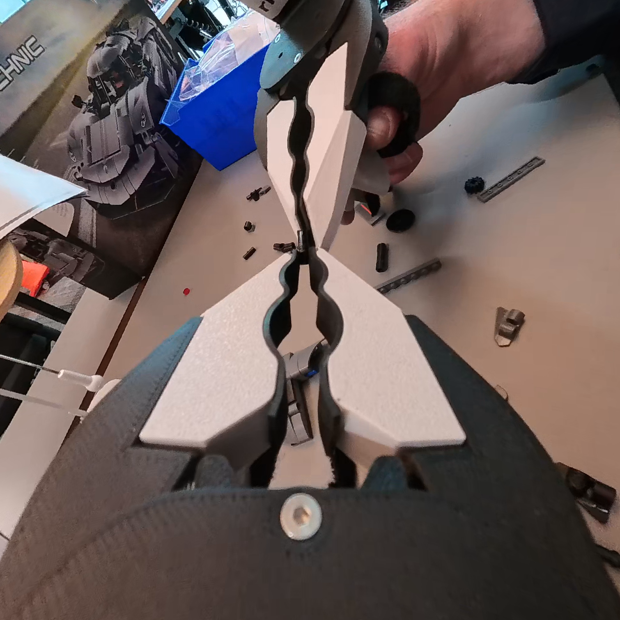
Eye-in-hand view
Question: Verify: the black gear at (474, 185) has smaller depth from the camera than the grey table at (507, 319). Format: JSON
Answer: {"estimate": false}

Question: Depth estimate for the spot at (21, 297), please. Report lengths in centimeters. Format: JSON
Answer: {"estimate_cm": 149.9}

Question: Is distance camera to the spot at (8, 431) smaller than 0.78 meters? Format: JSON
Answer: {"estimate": true}

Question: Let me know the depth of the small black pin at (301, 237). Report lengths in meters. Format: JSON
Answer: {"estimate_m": 0.152}

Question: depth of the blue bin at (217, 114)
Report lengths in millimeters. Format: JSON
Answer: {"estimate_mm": 414}

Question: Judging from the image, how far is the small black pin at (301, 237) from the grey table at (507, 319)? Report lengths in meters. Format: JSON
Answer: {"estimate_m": 0.133}

